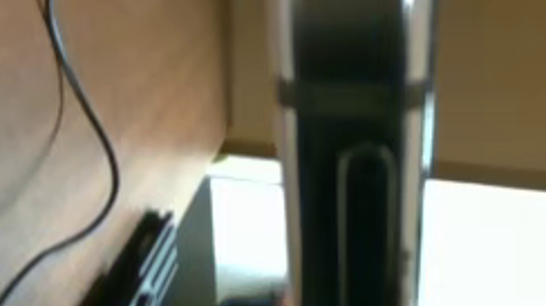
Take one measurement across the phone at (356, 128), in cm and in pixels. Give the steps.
Real span ~ 1.1 cm
Edges: (282, 127), (427, 130)
Span in pixels = sqrt((427 - 282)**2 + (130 - 127)**2) = 145 px
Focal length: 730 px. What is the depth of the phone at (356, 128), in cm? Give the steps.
Depth = focal length * real span / span in pixels = 730 * 1.1 / 145 = 5.5 cm
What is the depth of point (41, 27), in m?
0.42
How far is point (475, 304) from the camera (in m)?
2.44
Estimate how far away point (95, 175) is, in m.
0.52
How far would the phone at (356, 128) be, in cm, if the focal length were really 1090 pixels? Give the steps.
Depth = focal length * real span / span in pixels = 1090 * 1.1 / 145 = 8.3 cm
